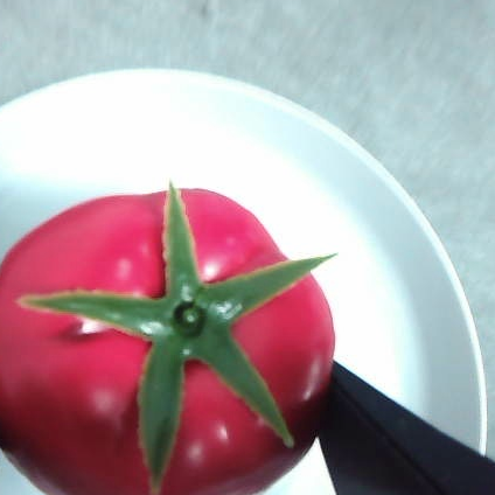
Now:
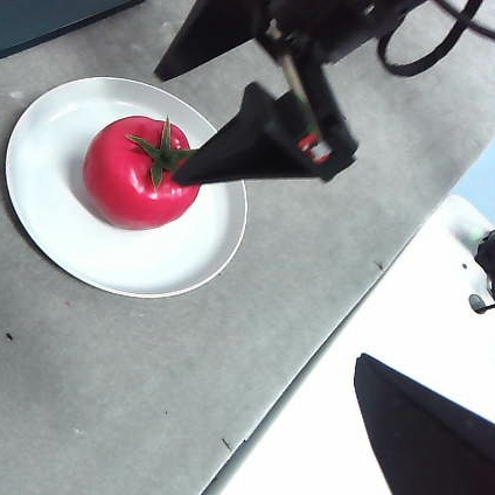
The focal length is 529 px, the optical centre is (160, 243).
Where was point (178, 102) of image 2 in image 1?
[231, 91]
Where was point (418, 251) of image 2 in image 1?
out of view
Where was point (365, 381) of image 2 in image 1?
on the gripper
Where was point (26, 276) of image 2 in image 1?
out of view
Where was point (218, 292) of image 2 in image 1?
out of view
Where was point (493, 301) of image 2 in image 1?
out of view
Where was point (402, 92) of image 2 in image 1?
out of view
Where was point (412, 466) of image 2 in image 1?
on the gripper
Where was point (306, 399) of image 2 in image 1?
out of view
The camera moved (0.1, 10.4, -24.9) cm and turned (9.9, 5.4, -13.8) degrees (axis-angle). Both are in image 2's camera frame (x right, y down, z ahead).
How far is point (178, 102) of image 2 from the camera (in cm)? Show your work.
Same point in image 1: (231, 91)
Lens distortion: small
Without the rotation = (231, 91) rotated by (-9.9, -5.4, 13.8) degrees = (202, 201)
Shift in y = 201 - 102 = 99 px
Pixels from centre = 201 - 243 = -42 px
Depth = (focal length * move down - pixels from centre * move ahead) / shift = (529 * 10.4 - (-42) * (-24.9)) / 99 = (5501.6 - 1045.8) / 99 = 4455.8 / 99 = 45.0 cm
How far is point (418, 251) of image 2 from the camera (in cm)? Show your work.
Same point in image 1: out of view, so can't triangulate
Estimated depth ~ 49.9 cm
